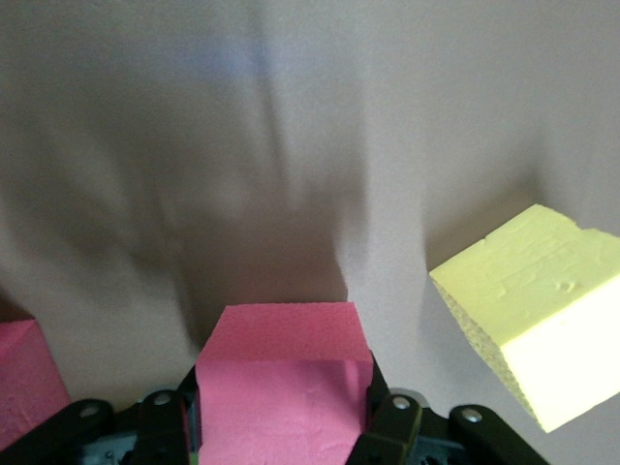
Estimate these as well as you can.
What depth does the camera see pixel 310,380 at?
It's 12.5 cm away.
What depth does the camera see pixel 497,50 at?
It's 15.0 cm away.
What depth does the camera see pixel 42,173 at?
It's 14.1 cm away.
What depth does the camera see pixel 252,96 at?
It's 14.3 cm away.
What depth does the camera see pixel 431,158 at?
It's 16.3 cm away.
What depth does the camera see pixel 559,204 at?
It's 18.3 cm away.
